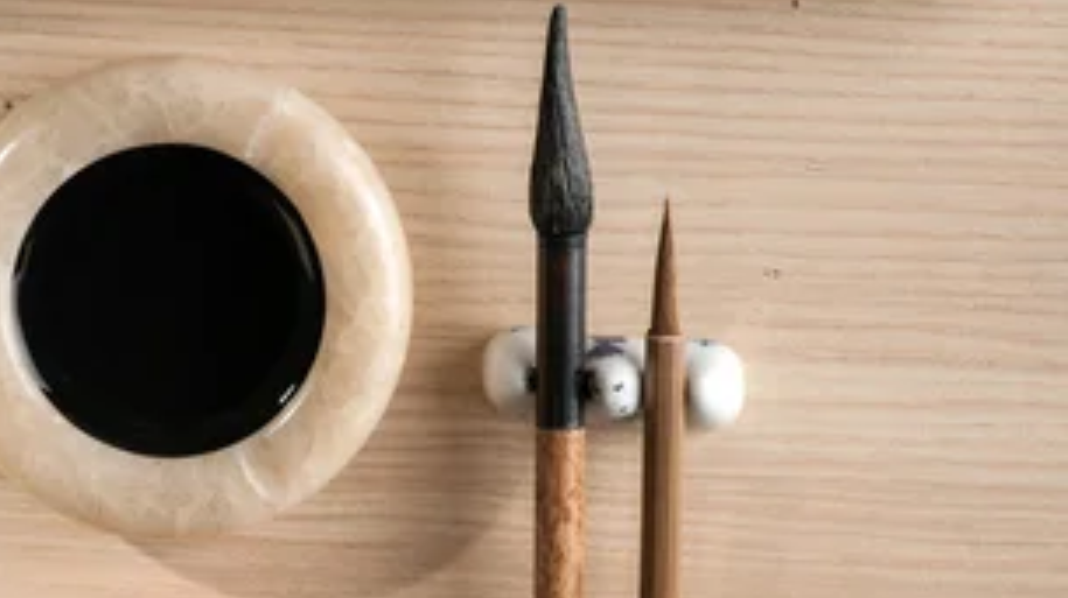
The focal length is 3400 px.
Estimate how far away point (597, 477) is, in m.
0.66
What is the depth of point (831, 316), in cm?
65.8
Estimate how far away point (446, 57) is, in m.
0.66
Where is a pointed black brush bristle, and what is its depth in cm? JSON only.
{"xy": [558, 148], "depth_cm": 62.5}
